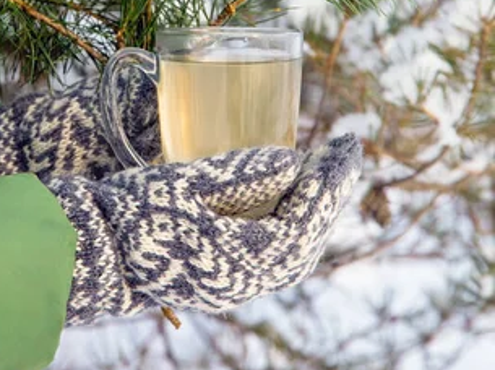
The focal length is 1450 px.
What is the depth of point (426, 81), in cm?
132.5
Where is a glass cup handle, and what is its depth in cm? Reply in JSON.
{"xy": [112, 101], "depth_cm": 87.5}
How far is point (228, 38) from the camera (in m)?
0.84
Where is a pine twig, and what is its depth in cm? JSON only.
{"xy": [17, 4], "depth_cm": 88.6}
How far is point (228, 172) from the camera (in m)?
0.81
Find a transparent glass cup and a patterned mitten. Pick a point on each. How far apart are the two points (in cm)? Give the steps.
Transparent glass cup: at (213, 91), depth ~ 83.7 cm
Patterned mitten: at (203, 229), depth ~ 79.5 cm
Difference across the image ~ 7.3 cm
Depth difference = 83.7 - 79.5 = 4.2 cm
Distance = sqrt(difference across the image**2 + depth difference**2) = sqrt(7.3**2 + 4.2**2) = 8.4 cm
